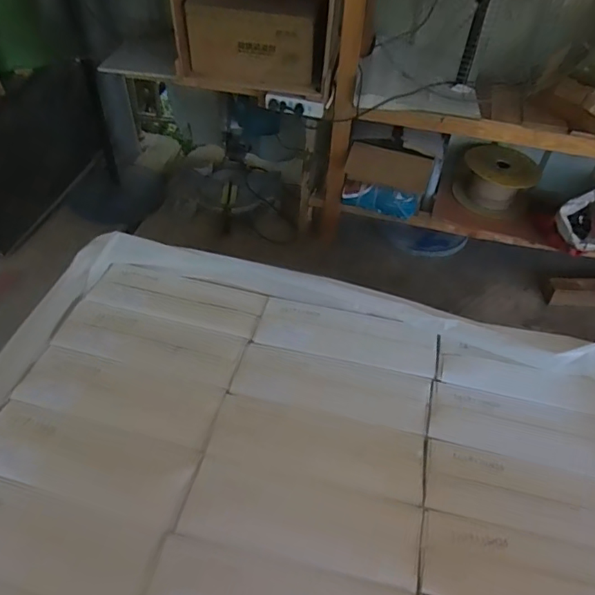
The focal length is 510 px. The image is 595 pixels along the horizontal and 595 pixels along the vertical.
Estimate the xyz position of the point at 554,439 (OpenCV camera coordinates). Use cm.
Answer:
(38.1, 21.0, 75.8)

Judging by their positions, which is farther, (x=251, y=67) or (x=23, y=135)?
(x=23, y=135)

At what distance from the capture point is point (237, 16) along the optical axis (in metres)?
1.670

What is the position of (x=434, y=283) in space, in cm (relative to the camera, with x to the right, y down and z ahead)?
(58.5, -6.0, 218.3)

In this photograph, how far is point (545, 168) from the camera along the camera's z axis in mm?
2369

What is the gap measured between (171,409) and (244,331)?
186 mm

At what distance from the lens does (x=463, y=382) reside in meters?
0.842

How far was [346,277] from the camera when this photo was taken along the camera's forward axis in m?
2.201

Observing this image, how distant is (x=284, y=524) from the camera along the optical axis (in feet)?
2.267

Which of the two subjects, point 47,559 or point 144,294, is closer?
point 47,559

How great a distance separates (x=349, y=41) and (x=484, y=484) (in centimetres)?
142.6

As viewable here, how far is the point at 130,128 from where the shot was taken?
2.471 metres

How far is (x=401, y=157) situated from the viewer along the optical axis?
1915 millimetres

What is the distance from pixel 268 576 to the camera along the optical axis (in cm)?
64.3

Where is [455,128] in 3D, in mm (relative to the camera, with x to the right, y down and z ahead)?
(549, -590, 1781)

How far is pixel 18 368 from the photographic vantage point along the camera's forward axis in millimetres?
801

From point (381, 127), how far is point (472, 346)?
1.260m

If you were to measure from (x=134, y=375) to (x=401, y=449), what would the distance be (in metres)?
0.428

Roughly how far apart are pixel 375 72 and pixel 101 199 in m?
1.358

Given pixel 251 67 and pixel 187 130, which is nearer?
pixel 251 67

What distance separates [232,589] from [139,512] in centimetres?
19.4

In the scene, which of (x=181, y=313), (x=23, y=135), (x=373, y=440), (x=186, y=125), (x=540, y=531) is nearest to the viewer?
(x=540, y=531)

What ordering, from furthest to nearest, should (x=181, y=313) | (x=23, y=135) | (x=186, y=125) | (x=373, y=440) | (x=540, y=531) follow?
(x=186, y=125) → (x=23, y=135) → (x=181, y=313) → (x=373, y=440) → (x=540, y=531)
